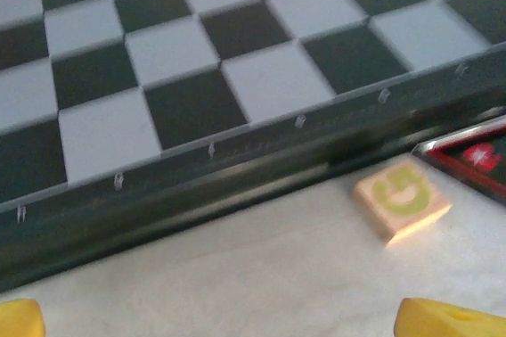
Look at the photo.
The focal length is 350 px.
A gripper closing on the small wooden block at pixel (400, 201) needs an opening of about 0.03 m.
